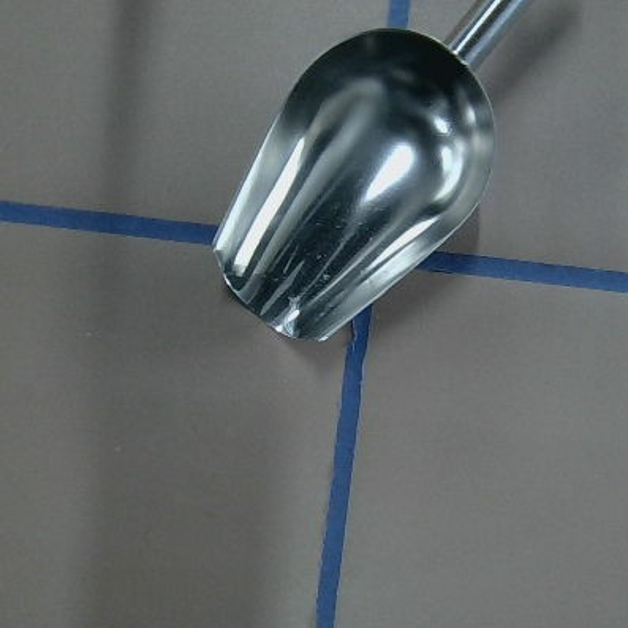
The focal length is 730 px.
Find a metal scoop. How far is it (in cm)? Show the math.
Position in the image: (370, 168)
Edges: (288, 97), (479, 196)
Apparent size = √((479 − 288)² + (196 − 97)²) = 215 px
Physical size ≈ 9.5 cm
Distance = focal length × physical size ÷ apparent size = 730 × 9.5 ÷ 215 = 32.3 cm
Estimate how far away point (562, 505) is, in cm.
36.1
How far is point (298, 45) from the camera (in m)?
0.359
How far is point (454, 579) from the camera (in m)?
0.362
